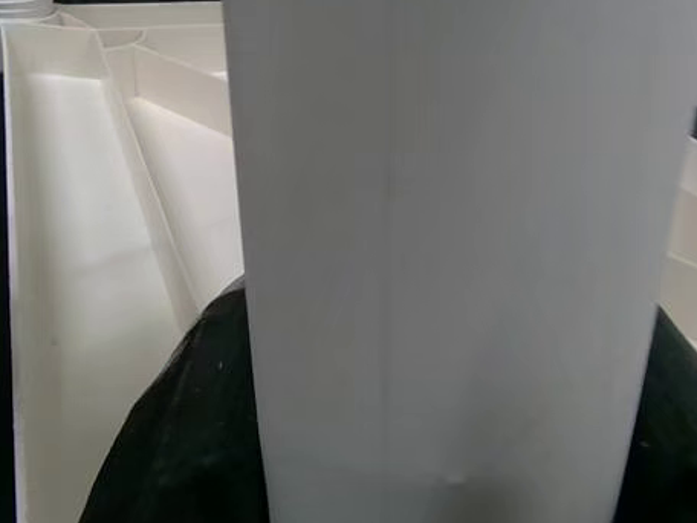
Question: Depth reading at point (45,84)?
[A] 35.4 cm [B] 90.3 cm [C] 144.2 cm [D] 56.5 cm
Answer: [A] 35.4 cm

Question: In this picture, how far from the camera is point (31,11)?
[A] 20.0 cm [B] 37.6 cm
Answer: [B] 37.6 cm

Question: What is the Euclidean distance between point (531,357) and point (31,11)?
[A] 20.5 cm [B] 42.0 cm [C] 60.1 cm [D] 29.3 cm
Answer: [B] 42.0 cm

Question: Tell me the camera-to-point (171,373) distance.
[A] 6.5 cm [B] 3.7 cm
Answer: [A] 6.5 cm

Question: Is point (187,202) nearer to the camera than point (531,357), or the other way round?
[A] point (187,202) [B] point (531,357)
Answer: [B] point (531,357)

